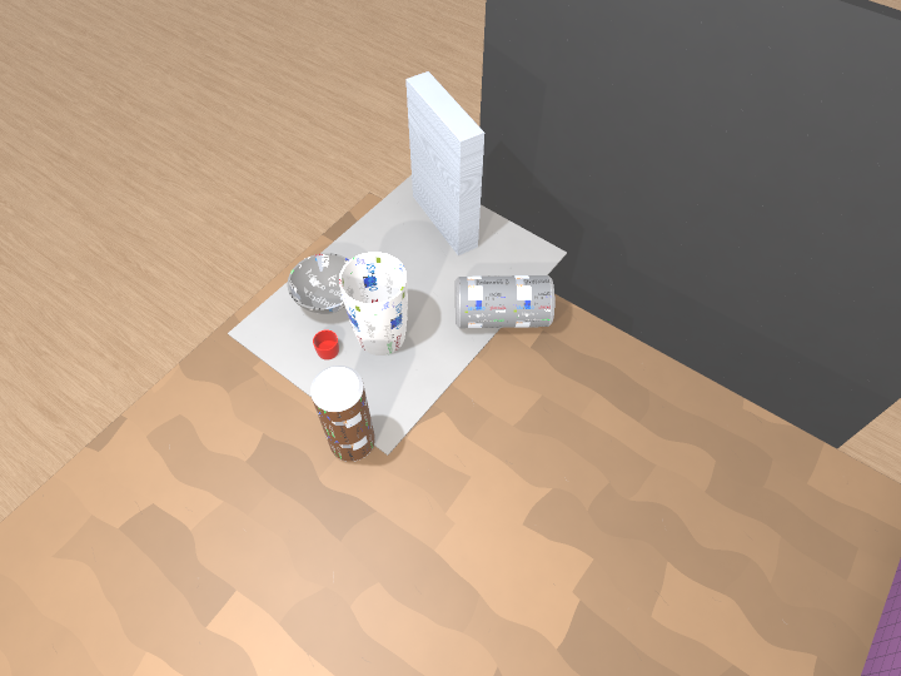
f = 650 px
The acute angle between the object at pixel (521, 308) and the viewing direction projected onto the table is 88 degrees.
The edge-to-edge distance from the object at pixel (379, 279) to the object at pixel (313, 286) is 1 centimetre.
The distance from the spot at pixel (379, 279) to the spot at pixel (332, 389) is 20 centimetres.
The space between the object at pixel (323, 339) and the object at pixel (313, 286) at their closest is 2 centimetres.
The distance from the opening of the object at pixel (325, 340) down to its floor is 2 centimetres.
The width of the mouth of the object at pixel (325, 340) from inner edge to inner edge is 3 centimetres.
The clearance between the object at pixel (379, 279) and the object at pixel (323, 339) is 2 centimetres.
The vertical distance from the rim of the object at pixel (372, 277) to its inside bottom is 12 centimetres.
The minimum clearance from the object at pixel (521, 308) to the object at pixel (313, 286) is 12 centimetres.
